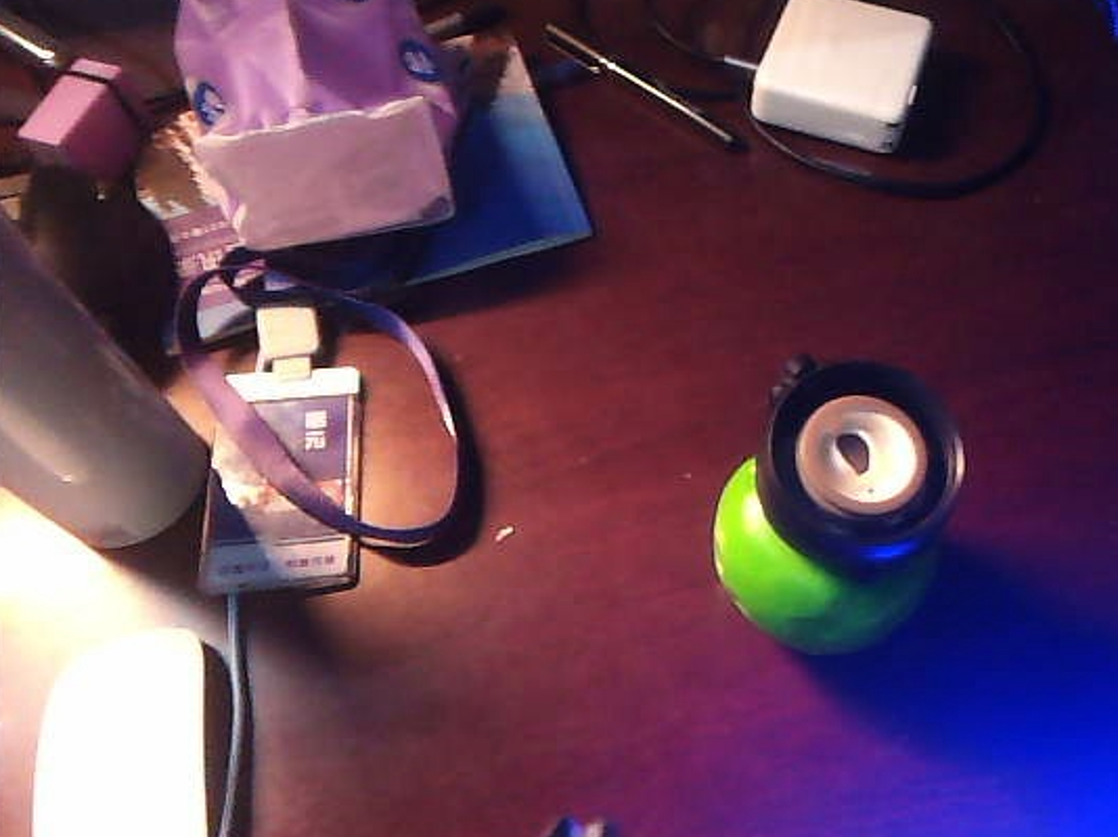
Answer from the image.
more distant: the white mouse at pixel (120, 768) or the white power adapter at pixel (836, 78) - the white power adapter
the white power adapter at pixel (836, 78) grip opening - 0.080 metres
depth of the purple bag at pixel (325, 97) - 0.395 metres
